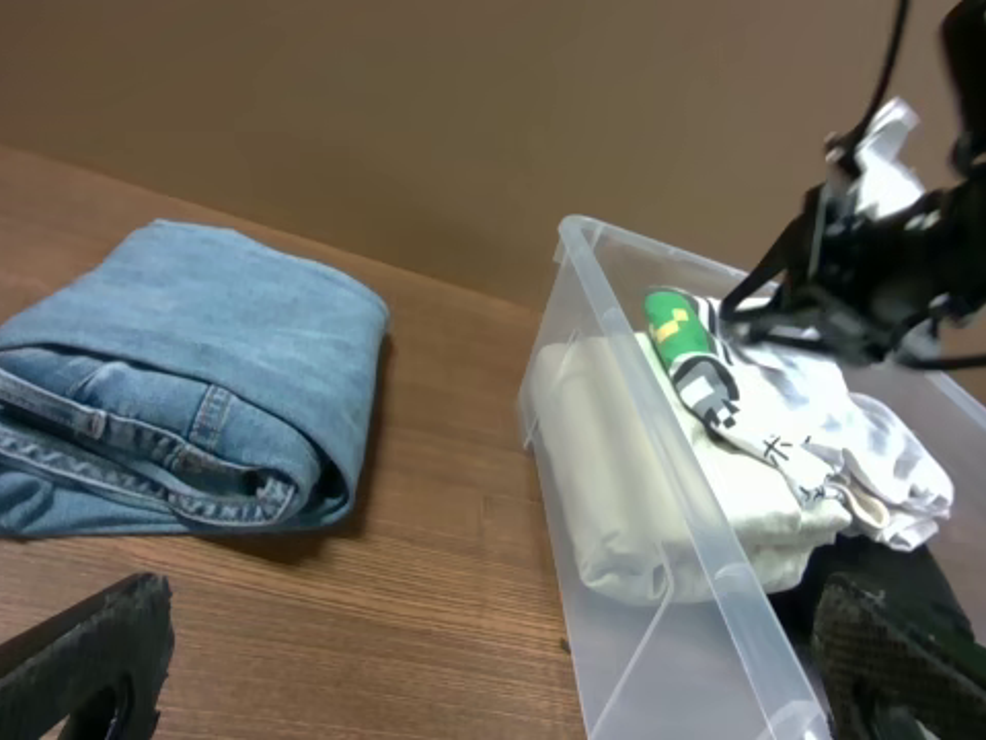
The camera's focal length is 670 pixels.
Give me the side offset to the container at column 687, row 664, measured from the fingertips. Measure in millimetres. right: 61 millimetres
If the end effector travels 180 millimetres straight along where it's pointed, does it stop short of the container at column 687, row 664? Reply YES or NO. NO
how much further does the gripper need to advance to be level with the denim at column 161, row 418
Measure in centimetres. 17 centimetres
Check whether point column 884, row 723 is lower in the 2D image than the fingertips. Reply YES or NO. YES
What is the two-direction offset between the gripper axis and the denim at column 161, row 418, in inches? left: 6 inches and down: 3 inches
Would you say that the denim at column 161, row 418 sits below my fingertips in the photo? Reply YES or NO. NO
